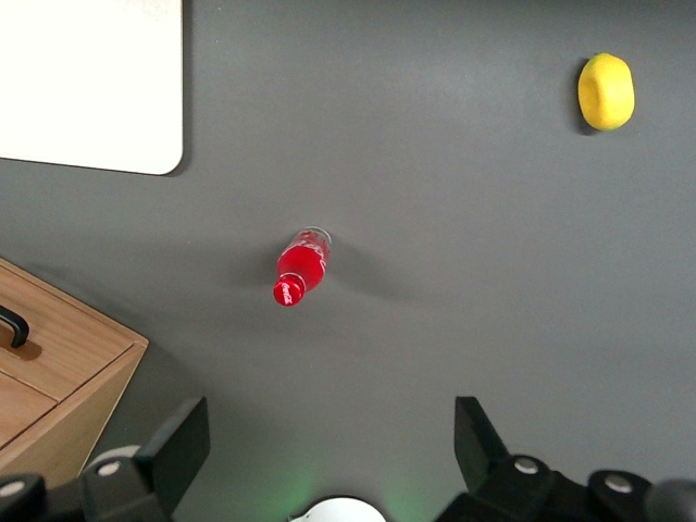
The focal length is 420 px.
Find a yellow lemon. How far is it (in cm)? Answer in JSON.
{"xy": [605, 91], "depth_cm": 47.1}
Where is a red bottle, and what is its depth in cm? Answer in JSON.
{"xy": [299, 266], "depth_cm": 42.9}
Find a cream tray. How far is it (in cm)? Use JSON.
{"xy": [87, 82], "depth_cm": 52.2}
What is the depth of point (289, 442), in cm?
66.7
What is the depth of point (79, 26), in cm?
50.5
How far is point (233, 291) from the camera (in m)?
0.599
